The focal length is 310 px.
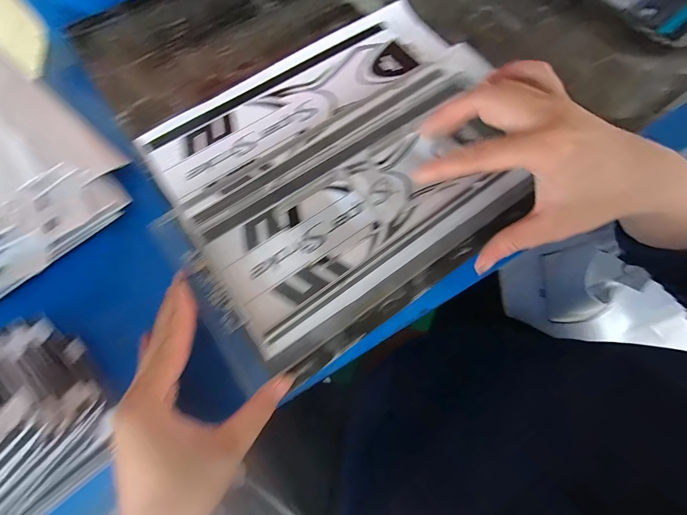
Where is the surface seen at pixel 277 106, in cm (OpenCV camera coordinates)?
(-6.4, -14.7, 30.2)

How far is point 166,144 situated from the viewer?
0.942 ft

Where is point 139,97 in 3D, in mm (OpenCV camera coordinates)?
(-205, -160, 311)

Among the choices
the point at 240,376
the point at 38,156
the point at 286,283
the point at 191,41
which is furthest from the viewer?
the point at 191,41

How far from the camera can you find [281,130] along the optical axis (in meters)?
0.29

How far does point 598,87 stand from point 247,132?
0.34 meters

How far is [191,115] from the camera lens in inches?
11.86

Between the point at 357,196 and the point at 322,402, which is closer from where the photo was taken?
the point at 357,196

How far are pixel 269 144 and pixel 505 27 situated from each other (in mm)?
291

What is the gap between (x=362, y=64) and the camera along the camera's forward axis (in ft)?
1.05

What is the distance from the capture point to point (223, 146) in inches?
11.34

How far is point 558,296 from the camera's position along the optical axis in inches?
17.76

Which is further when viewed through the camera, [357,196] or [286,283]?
[357,196]

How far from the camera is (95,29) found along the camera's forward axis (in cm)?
33.8

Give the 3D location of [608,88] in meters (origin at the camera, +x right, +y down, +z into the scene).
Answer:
(0.258, -0.165, 0.303)

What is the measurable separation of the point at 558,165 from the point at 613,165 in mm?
34

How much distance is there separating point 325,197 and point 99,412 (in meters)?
0.24

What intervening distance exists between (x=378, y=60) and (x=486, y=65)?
0.10m

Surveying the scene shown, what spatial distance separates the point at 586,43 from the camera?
31.7 centimetres

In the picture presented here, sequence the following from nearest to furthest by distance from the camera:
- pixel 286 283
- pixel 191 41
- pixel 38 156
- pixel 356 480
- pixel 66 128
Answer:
1. pixel 286 283
2. pixel 38 156
3. pixel 66 128
4. pixel 191 41
5. pixel 356 480

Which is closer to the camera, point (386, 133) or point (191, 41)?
point (386, 133)

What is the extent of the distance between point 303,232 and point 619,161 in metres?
0.22

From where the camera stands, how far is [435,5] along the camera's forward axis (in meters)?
0.36
